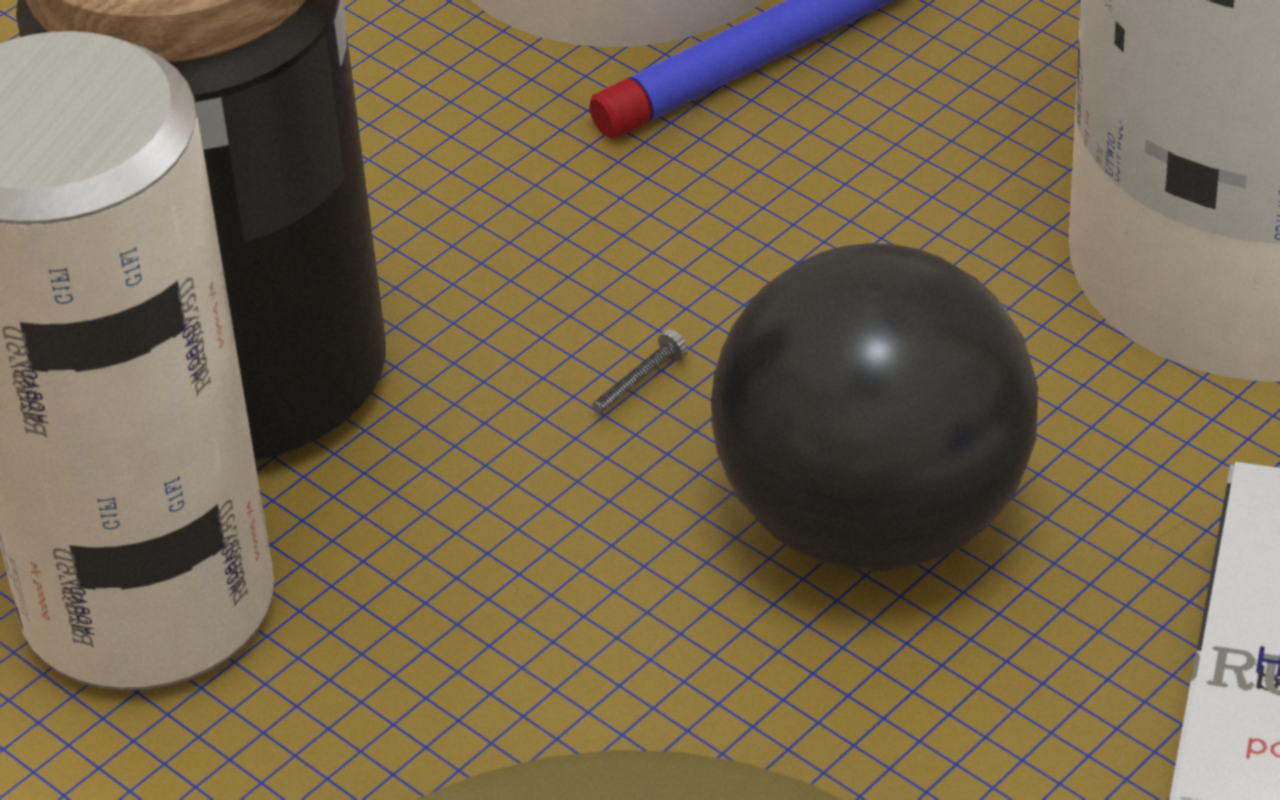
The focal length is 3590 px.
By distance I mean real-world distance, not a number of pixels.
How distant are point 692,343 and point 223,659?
135mm

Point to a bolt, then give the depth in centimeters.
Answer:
(666,350), 79.0 centimeters

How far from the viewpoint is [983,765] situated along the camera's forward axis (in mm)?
707

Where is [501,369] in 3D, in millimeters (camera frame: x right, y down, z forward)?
(-31, -7, 795)

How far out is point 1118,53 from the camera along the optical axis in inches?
29.41

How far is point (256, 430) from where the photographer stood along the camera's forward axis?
0.763 meters

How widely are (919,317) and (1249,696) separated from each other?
97mm

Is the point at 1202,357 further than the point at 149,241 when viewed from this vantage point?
Yes

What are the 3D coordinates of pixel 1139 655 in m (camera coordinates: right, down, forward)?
(0.101, 0.052, 0.726)

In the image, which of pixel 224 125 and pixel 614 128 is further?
pixel 614 128

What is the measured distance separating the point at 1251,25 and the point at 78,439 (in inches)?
9.65

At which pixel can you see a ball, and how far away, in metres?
(874, 407), 0.700 metres

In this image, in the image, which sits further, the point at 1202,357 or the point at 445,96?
the point at 445,96

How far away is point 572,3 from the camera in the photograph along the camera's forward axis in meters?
0.868

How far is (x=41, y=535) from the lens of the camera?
2.292ft

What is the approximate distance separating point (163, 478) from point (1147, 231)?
221 millimetres

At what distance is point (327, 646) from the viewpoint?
0.738 meters

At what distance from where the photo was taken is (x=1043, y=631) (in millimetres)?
732

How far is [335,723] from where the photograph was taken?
72.3cm
